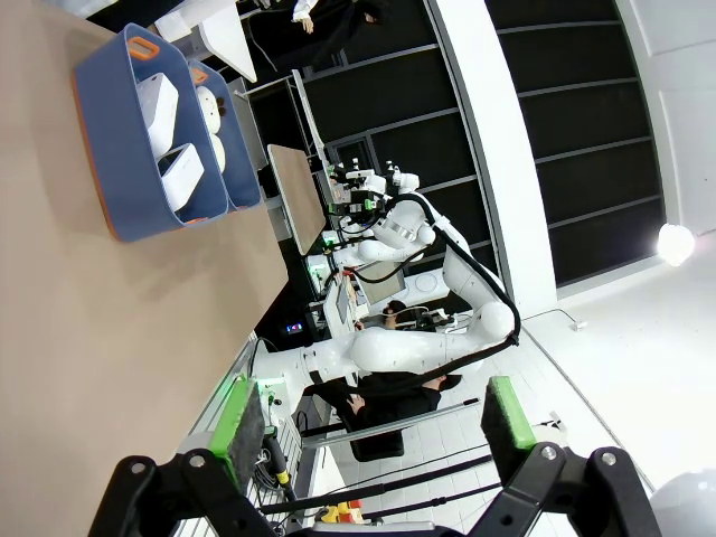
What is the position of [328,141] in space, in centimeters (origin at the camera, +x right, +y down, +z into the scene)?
(-27.2, -123.6, 363.0)

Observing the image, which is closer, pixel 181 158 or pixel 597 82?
pixel 181 158

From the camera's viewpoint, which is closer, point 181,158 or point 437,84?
point 181,158

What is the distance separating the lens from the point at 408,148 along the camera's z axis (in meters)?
3.61

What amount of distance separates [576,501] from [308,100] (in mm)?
3885

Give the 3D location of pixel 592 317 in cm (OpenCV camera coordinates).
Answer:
(205.1, 37.2, 312.9)

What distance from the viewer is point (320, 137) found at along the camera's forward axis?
3.63 m

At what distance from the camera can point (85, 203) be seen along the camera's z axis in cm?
38.5

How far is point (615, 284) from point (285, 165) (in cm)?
328.2

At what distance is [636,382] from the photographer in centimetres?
215.6

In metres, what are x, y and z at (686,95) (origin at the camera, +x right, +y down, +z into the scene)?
(2.919, -1.589, 2.477)

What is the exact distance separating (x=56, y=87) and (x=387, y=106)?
11.469 feet

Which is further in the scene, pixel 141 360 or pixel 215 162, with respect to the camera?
pixel 215 162

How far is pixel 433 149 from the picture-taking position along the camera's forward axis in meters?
3.60

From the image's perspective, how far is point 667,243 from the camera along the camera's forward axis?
2.55m

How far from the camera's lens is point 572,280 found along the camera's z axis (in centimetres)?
357.6

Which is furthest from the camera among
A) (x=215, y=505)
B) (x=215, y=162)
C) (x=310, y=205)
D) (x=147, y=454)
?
(x=310, y=205)

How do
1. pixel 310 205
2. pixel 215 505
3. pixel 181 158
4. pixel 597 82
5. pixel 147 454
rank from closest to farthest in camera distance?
pixel 215 505 → pixel 147 454 → pixel 181 158 → pixel 310 205 → pixel 597 82

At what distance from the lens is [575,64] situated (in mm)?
3087

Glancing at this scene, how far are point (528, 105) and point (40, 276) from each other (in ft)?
12.46

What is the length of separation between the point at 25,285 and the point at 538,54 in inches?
157.93

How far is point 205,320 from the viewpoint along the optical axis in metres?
0.61

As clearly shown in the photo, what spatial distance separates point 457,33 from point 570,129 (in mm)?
1365
